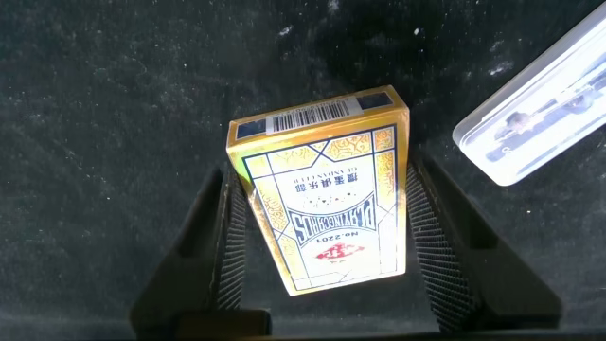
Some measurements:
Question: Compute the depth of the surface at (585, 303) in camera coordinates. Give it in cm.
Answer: ~23.7 cm.

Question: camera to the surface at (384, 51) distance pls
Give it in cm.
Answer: ~10.1 cm.

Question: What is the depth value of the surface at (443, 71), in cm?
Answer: ~10.7 cm.

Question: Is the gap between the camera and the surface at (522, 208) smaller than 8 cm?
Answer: No.

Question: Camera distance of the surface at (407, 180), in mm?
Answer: ~117 mm.

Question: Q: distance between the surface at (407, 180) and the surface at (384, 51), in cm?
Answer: ~4.8 cm.

